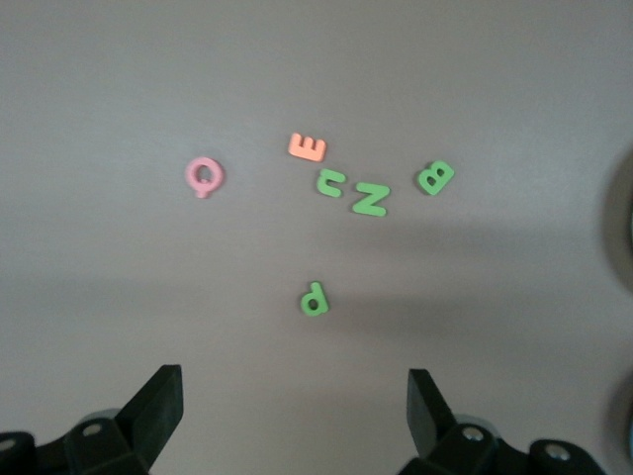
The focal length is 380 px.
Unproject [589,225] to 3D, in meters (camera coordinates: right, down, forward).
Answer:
(0.274, -0.017, 0.384)

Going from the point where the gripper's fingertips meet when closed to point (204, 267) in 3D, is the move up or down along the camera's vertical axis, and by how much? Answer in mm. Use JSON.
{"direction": "up", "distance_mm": 36}

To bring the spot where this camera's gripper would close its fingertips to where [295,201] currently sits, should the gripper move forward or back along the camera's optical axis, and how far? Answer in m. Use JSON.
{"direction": "forward", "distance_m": 0.215}

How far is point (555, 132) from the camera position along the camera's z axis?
37.2 cm

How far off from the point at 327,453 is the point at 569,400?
0.266 metres

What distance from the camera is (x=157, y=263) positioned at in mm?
385

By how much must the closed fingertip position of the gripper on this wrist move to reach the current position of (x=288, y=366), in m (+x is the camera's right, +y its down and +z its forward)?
(-0.022, 0.068, 0.236)

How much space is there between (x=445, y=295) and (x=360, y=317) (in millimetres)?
90

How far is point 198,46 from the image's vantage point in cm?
35.9

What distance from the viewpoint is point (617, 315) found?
1.302 ft

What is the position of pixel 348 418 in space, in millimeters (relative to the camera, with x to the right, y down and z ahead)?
(31, 188, 408)

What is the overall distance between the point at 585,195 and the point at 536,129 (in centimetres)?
8.4

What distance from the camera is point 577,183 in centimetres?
37.9

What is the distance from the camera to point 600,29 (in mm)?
361

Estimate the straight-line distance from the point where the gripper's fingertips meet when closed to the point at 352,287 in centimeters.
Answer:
23.1

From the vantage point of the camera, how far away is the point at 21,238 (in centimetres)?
38.0

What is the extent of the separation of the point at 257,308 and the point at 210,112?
0.198 m

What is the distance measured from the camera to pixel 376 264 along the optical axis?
0.387 metres

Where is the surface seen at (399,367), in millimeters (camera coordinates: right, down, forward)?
(83, 132, 401)

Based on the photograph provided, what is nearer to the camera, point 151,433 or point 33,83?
point 151,433

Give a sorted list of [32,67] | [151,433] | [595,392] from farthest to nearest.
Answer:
[595,392], [32,67], [151,433]

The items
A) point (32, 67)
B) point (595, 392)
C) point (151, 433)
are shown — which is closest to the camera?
point (151, 433)

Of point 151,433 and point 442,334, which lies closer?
point 151,433

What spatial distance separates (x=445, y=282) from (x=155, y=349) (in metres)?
0.307

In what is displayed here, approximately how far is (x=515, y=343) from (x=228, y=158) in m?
0.350

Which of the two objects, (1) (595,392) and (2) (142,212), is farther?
(1) (595,392)

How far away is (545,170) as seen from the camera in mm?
377
